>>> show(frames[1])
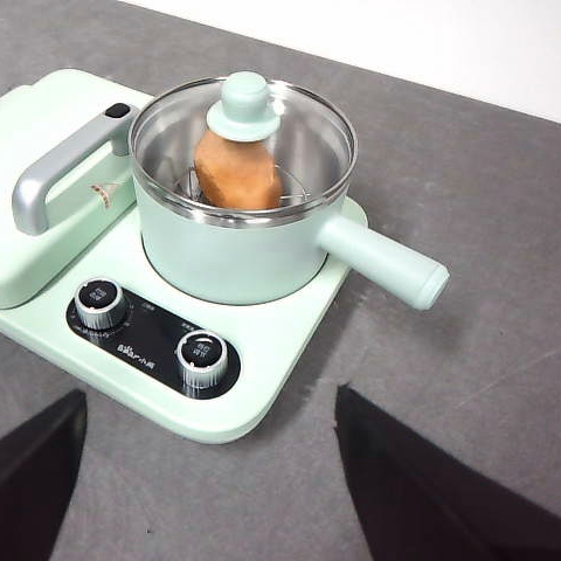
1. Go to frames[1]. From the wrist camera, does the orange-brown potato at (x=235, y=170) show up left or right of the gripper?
Right.
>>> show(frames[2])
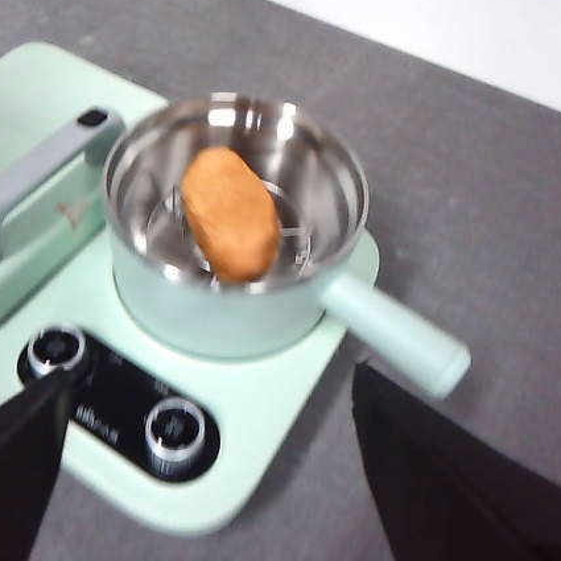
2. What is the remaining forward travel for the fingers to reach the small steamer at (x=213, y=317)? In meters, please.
About 0.185 m.
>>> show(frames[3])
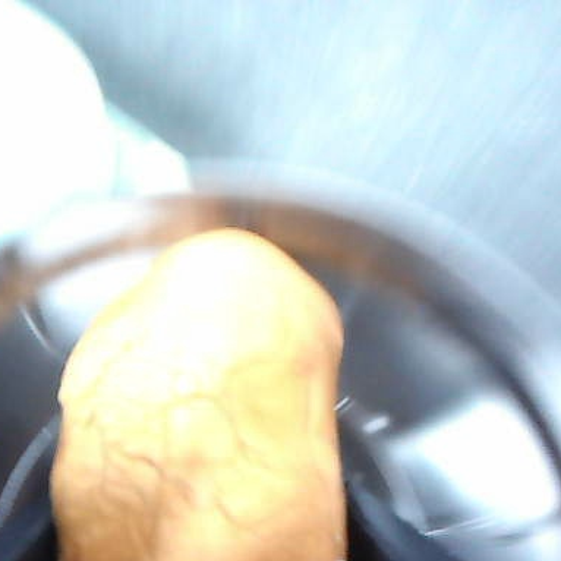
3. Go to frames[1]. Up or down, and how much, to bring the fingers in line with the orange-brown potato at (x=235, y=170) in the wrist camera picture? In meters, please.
0.013 m up.
